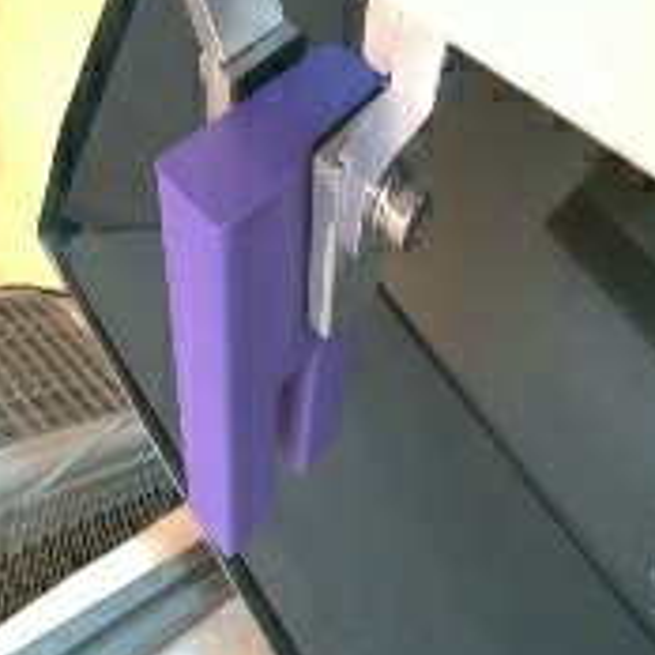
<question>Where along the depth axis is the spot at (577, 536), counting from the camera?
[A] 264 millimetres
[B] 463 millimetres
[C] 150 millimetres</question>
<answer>[B]</answer>
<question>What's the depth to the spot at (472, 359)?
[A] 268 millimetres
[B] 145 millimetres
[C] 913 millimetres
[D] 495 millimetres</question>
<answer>[D]</answer>
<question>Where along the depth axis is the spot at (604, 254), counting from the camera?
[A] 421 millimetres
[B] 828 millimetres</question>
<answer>[A]</answer>
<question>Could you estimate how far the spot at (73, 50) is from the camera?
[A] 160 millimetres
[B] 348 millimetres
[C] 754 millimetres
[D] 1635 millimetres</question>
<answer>[D]</answer>
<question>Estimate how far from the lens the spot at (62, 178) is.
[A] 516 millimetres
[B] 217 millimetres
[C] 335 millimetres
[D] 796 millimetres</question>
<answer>[A]</answer>
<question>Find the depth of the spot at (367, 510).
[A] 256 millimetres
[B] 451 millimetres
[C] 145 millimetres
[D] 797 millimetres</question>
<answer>[B]</answer>
